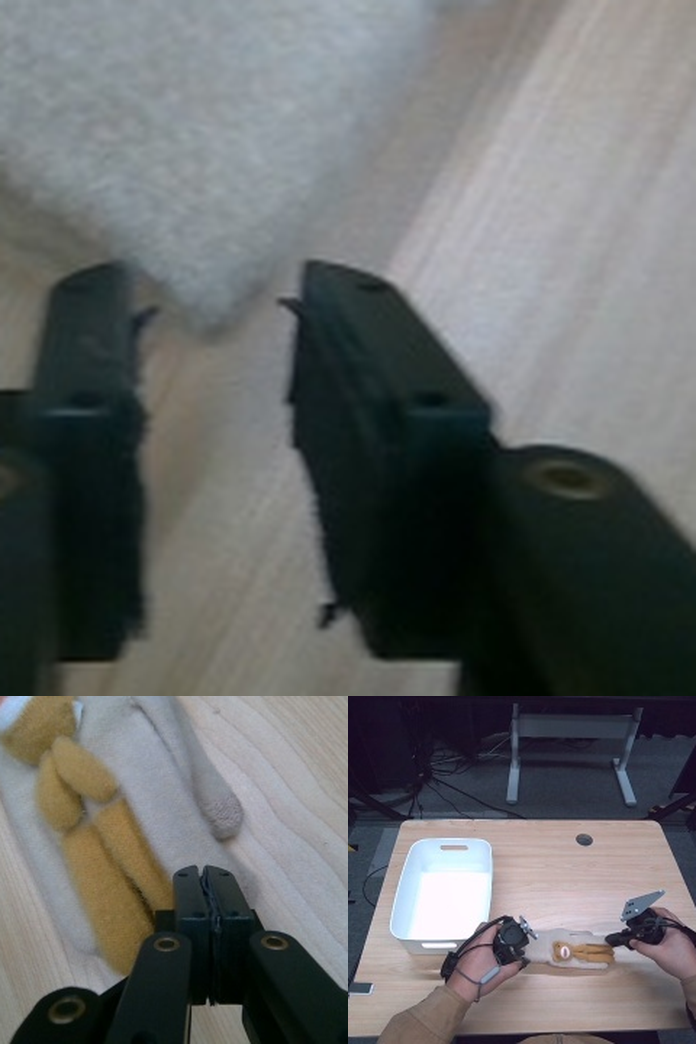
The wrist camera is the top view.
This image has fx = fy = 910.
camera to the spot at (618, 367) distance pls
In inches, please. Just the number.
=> 6.0
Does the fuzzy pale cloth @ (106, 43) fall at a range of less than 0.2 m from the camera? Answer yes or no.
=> Yes
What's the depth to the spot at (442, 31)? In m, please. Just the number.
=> 0.150
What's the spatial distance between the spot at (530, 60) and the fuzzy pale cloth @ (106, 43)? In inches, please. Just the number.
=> 2.8
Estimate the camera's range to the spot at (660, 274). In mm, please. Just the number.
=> 155
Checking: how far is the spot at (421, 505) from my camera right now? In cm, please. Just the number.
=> 8.3
